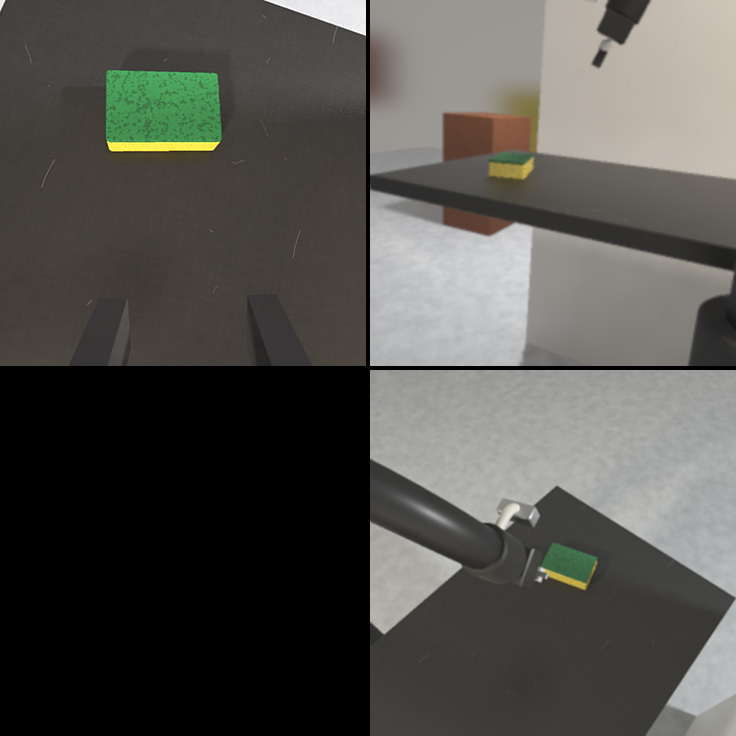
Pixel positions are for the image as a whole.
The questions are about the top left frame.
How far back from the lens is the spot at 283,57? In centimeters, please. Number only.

38.9

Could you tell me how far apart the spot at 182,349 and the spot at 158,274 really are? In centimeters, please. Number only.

7.3

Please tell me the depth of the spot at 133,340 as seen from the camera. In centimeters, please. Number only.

30.9

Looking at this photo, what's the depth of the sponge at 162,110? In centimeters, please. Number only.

31.9

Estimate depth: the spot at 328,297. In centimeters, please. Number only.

34.2

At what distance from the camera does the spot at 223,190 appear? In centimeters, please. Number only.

34.8

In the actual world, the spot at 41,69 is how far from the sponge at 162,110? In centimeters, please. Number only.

14.0

